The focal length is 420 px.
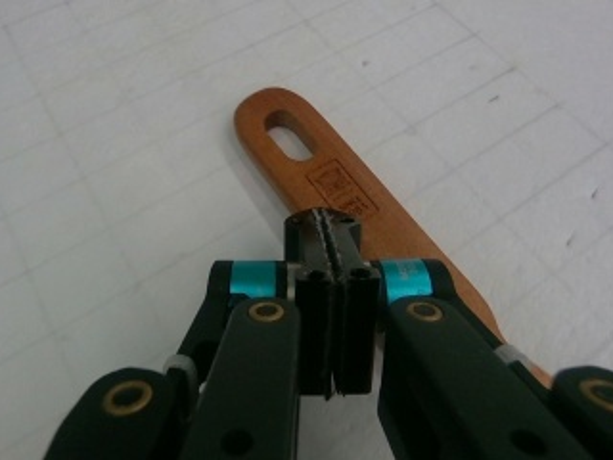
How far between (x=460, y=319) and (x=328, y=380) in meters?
0.027

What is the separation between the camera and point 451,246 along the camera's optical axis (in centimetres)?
12.0

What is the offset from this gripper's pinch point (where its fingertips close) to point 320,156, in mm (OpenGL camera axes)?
(4, 28, -11)

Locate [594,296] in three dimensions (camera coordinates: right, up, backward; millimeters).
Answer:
(76, -18, -116)

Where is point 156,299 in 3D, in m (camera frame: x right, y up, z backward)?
(-0.040, -0.018, -0.107)

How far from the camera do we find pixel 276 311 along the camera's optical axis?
6.8cm

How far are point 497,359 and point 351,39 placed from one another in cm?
12.8

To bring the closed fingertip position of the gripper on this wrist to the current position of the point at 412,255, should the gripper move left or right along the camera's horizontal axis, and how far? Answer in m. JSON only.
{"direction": "right", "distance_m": 0.024}

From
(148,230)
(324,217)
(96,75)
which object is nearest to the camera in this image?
(324,217)

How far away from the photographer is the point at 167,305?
0.107 metres

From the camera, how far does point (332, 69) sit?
0.145 meters

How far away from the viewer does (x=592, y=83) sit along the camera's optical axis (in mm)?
149

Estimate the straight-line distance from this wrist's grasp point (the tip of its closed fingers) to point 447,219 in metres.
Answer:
0.042

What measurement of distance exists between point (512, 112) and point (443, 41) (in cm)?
3.7

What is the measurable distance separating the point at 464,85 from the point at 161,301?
0.121 meters

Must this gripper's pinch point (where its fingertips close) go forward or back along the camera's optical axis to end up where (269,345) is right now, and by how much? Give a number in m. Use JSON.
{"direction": "back", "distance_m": 0.054}

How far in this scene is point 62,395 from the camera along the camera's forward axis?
0.096 metres

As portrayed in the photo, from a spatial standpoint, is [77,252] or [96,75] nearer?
[77,252]

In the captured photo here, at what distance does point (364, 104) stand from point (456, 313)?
9.0cm

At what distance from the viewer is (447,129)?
137mm

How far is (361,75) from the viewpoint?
0.475ft

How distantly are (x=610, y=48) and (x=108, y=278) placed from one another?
0.187m

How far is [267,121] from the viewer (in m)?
0.130

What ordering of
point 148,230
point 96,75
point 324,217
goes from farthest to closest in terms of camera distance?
1. point 96,75
2. point 148,230
3. point 324,217

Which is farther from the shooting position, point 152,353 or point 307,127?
point 307,127

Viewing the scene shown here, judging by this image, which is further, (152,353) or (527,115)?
(527,115)

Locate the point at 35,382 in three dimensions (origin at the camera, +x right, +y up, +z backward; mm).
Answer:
(-66, -37, -97)
